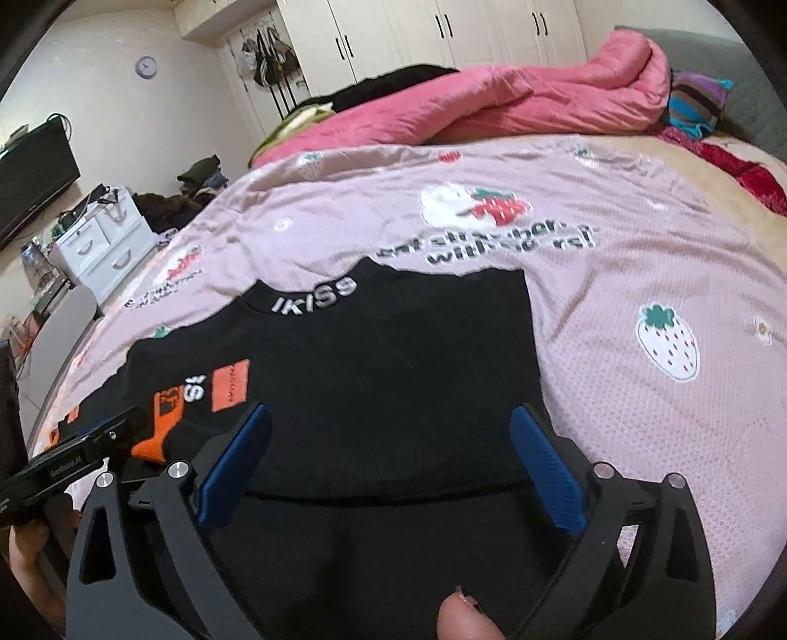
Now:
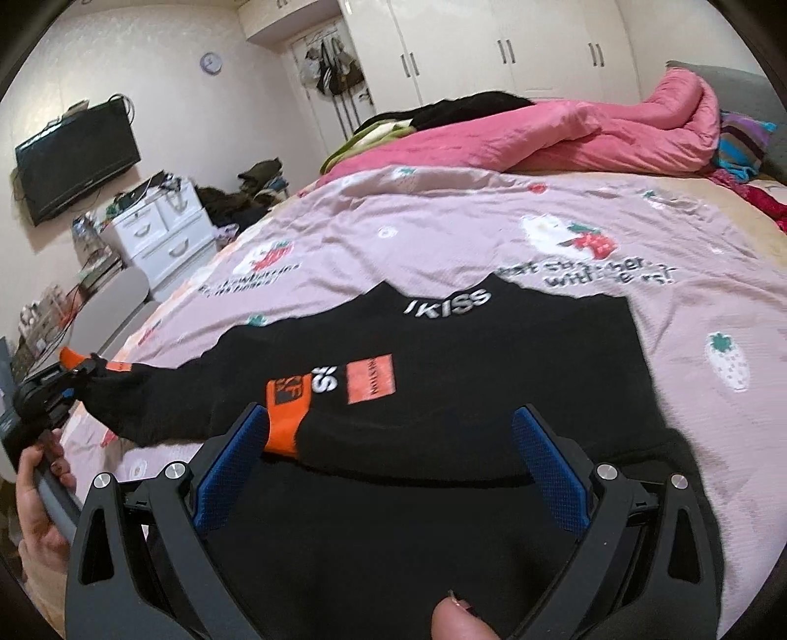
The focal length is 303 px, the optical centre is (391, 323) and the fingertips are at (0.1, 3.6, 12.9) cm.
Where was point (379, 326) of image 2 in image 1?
[248, 328]
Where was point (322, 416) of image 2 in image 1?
[187, 426]
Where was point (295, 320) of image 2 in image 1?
[184, 329]
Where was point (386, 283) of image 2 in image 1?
[261, 281]
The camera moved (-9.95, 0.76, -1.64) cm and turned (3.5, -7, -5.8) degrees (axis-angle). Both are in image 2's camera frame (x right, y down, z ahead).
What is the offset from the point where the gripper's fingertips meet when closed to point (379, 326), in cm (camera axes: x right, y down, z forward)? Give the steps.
In image 1: (248, 328)
Lens distortion: too large to triangulate
Estimated depth ≈ 31.5 cm
Right of the camera = (x - centre x) × depth / focal length = (379 - 391) × 31.5 / 303 = -1.2 cm
Down from the camera = (y - centre y) × depth / focal length = (326 - 323) × 31.5 / 303 = 0.3 cm
From the fingertips = (right, down, depth) - fingertips = (-1.2, 0.3, 31.5) - (0.1, 3.6, 12.9) = (-1.3, -3.3, 18.6) cm
Between the fingers? no
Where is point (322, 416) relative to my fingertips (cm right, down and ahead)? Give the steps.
In image 1: (187, 426)
Lens distortion: too large to triangulate
Estimated depth ≈ 22.8 cm
Right of the camera ≈ -5.5 cm
Down from the camera ≈ 7.4 cm
From the fingertips = (right, down, depth) - fingertips = (-5.5, 7.4, 22.8) - (0.1, 3.6, 12.9) = (-5.6, 3.8, 9.9) cm
Between the fingers? no
